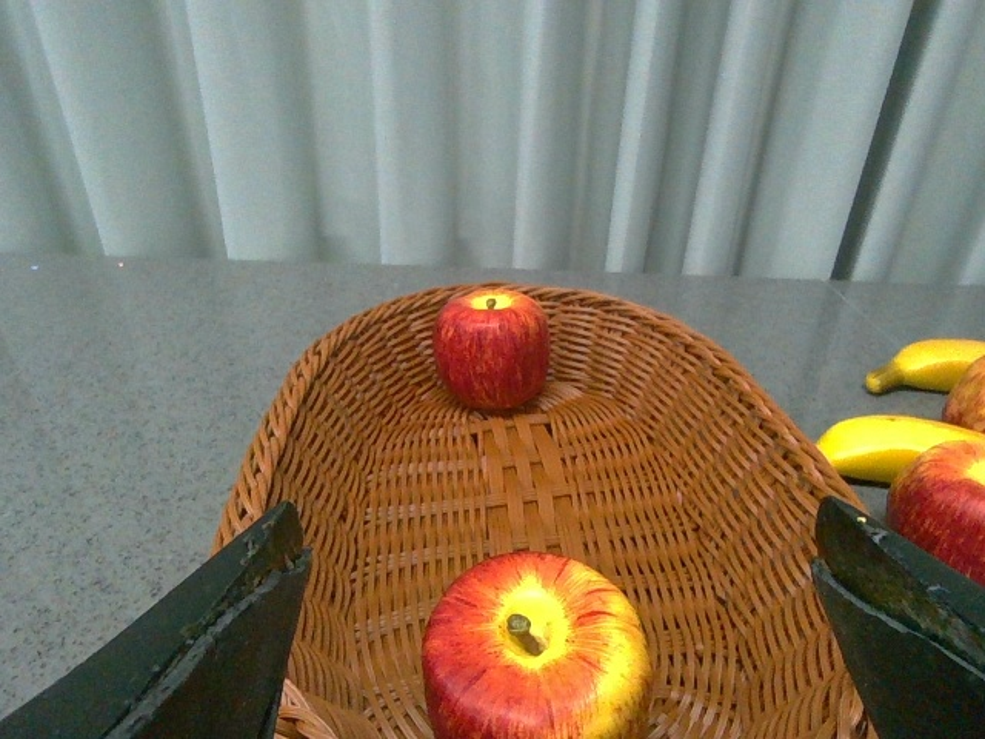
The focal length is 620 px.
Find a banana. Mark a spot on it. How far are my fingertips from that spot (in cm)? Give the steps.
Where the fingertips would meet: at (545, 508), depth ≈ 10.2 cm
Banana: at (931, 362), depth ≈ 43.8 cm
Ahead = object depth − fingertip depth = 43.8 − 10.2 = 33.6 cm
Right of the fingertips ≈ 30.8 cm
Down from the fingertips ≈ -3.3 cm
Distance = √(ahead² + right² + down²) = √(33.6² + 30.8² + (-3.3)²) = 45.7 cm
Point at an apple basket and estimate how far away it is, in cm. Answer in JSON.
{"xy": [654, 468], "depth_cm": 33.6}
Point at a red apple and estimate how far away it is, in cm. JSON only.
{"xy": [934, 507], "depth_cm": 25.8}
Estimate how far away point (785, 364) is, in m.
0.482
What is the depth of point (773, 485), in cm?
27.0
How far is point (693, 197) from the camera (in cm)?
64.3
